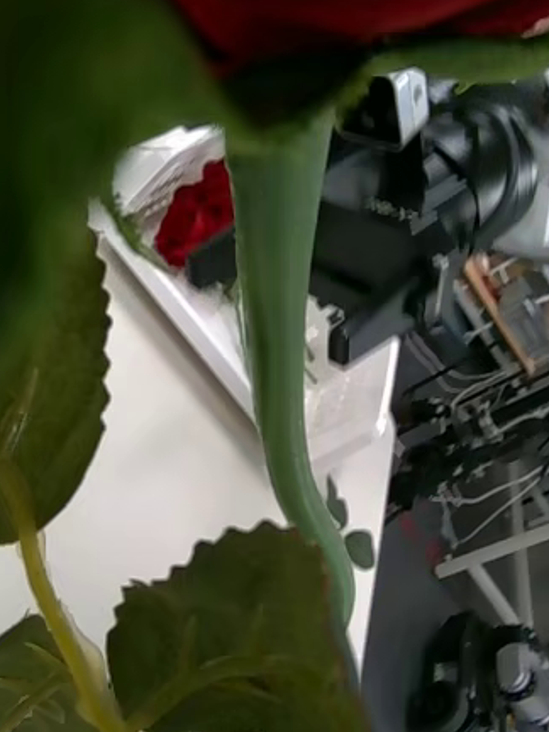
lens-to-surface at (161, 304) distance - 66.4 cm.
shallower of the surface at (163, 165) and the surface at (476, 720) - The surface at (163, 165).
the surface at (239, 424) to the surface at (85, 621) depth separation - 28.6 cm.
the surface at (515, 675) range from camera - 225.9 cm.
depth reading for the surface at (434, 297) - 33.1 cm.
